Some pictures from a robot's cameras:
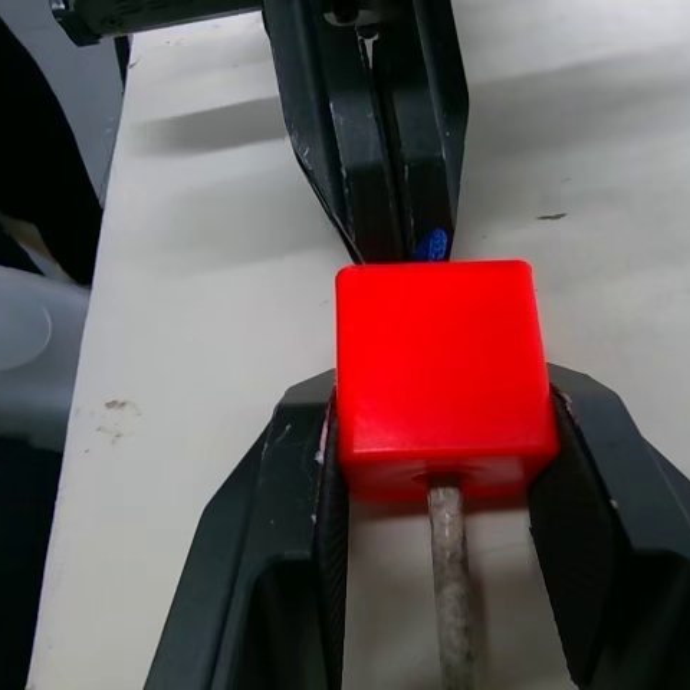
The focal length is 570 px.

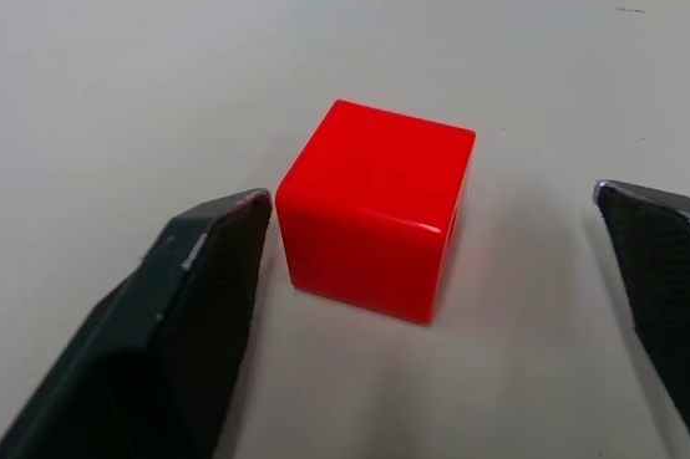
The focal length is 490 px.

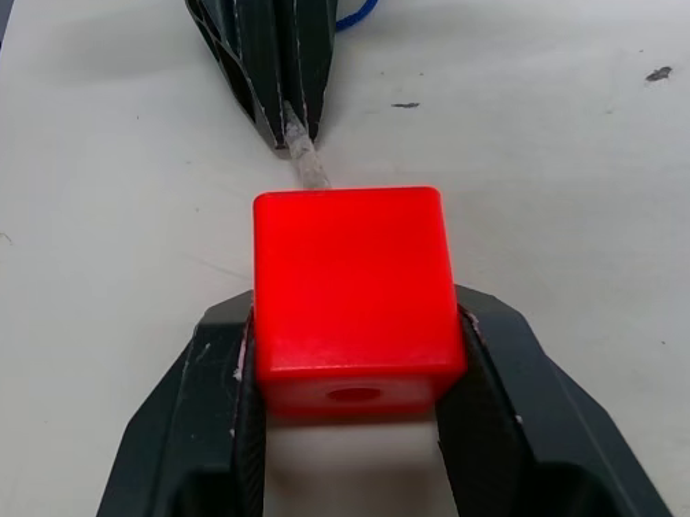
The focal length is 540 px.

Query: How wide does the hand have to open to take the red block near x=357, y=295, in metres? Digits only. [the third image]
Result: 0.03
